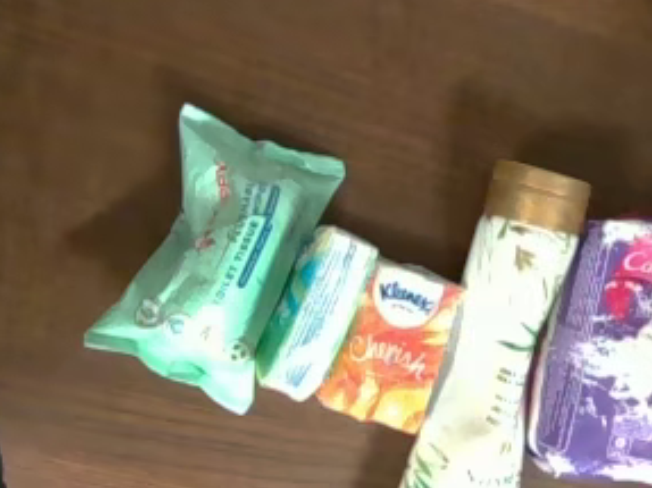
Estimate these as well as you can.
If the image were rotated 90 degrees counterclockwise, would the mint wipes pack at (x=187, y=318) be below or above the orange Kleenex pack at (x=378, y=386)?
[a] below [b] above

[a] below

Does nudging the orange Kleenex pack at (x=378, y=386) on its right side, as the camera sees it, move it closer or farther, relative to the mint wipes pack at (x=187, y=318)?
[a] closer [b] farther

[a] closer

